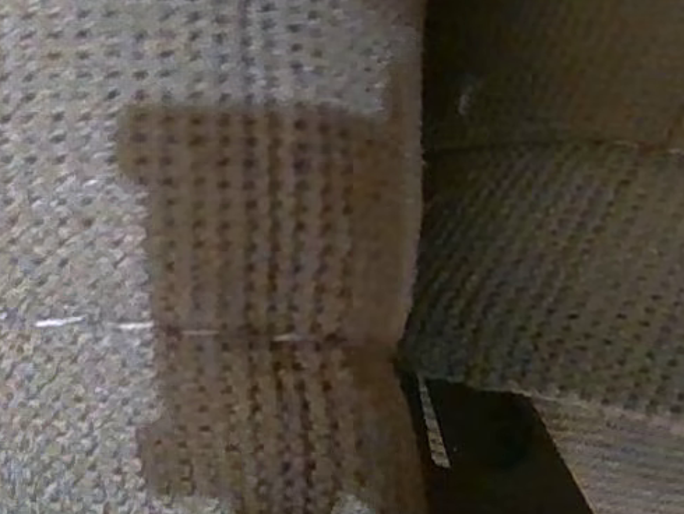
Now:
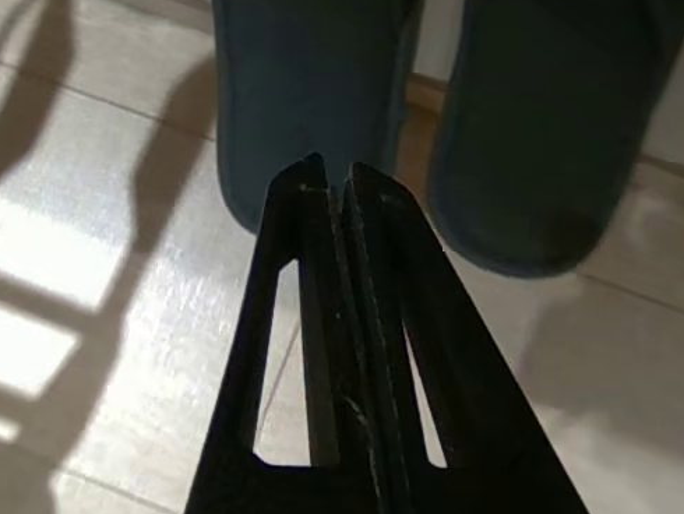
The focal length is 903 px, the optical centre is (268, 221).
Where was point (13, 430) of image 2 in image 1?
out of view
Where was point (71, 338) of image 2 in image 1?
out of view
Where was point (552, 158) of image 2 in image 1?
out of view
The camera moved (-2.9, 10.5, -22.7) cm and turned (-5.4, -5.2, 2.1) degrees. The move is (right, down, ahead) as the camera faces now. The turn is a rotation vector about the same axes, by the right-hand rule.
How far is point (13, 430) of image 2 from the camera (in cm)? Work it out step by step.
Same point in image 1: out of view, so can't triangulate
Depth by eye ≈ 49.4 cm
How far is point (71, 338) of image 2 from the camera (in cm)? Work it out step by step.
Same point in image 1: out of view, so can't triangulate
Depth by eye ≈ 49.4 cm
